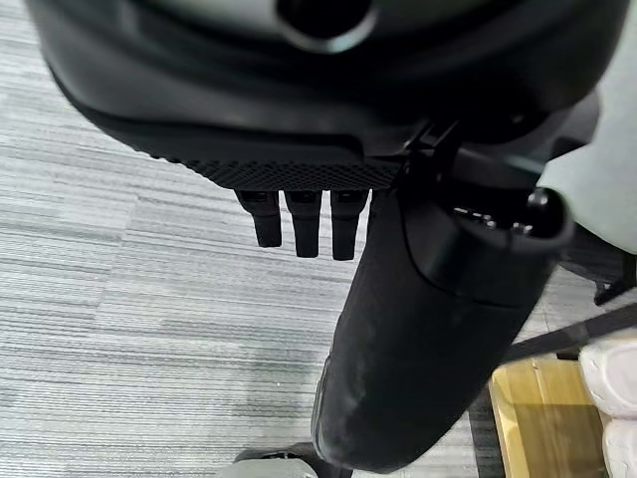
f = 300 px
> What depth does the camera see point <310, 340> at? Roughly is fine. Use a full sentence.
In this image, the depth of point <310, 340> is roughly 538 millimetres.
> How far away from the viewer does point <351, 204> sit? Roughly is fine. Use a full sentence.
In camera coordinates, point <351, 204> has a depth of 136 millimetres.
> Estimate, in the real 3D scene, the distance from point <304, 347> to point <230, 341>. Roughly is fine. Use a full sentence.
The estimated distance from point <230, 341> to point <304, 347> is 124 millimetres.
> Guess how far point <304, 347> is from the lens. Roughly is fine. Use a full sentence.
Point <304, 347> is at a depth of 531 millimetres.
